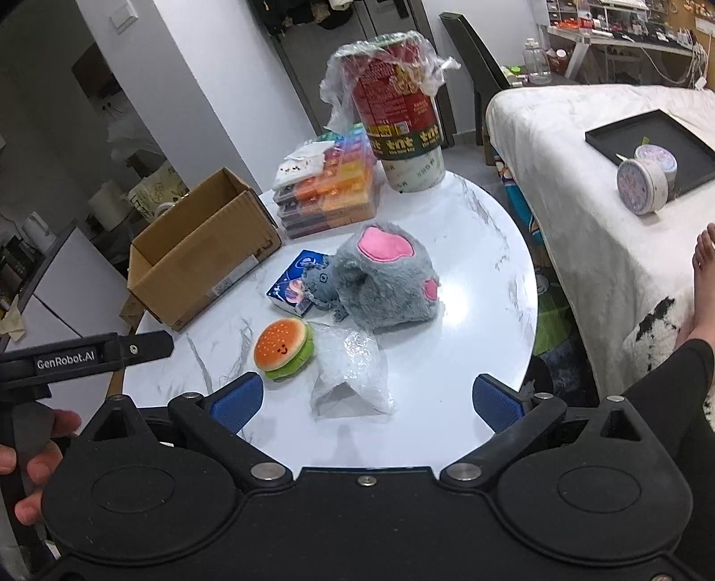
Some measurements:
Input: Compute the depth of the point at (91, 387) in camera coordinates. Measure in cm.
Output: 124.7 centimetres, roughly.
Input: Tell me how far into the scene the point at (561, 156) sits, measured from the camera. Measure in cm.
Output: I'd estimate 77.2 centimetres.
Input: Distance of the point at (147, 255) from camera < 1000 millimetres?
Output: Yes
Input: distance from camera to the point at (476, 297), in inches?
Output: It's 11.8 inches away.
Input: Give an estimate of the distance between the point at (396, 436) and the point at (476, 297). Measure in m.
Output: I'd say 0.145 metres.
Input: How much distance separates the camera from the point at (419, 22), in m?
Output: The camera is 1.264 metres from the point at (419, 22).
